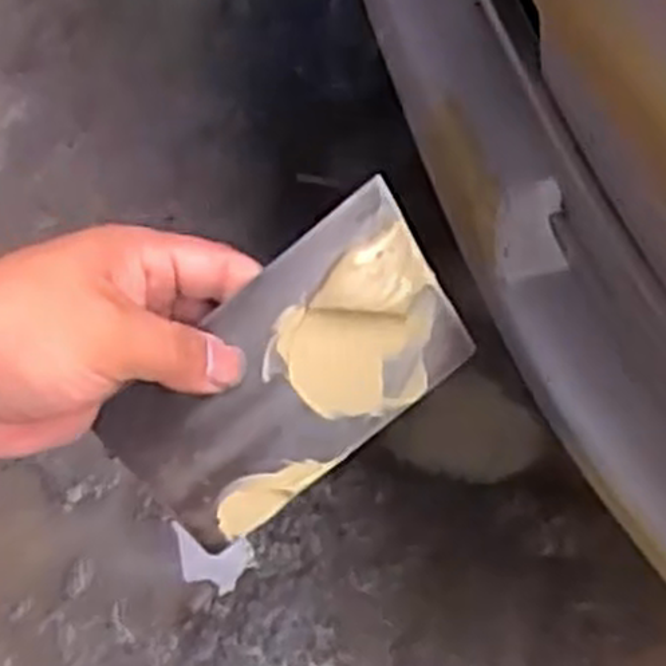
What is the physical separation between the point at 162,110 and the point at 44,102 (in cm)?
11.3

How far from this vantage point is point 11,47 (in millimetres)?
1030

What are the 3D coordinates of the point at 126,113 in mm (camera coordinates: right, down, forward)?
(-200, -212, 1033)

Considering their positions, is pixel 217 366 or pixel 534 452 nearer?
pixel 217 366

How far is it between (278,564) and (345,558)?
5.2 cm

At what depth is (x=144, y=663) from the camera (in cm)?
76.3

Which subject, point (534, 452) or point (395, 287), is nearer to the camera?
point (395, 287)

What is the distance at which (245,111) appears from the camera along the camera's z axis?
1031 millimetres

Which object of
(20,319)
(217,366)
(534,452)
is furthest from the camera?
(534,452)

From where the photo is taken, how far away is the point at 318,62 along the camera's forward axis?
1.044 metres

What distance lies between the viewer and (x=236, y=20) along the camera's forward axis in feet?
3.540

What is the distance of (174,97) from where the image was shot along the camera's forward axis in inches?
41.16

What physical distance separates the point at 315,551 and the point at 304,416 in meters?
0.436

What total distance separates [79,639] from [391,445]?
28.3 centimetres

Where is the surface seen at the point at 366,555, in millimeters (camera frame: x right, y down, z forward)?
(26, 171, 815)

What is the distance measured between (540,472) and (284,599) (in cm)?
22.9

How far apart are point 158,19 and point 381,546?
65.5 centimetres

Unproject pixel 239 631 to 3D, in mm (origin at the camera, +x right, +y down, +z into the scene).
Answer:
(-69, 220, 774)

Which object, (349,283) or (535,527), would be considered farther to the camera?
(535,527)

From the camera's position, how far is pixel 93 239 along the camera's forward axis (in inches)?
14.24

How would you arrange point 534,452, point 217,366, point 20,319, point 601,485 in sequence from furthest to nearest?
1. point 534,452
2. point 601,485
3. point 217,366
4. point 20,319

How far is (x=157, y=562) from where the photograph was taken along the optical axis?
0.802 meters

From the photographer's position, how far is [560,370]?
17.02 inches
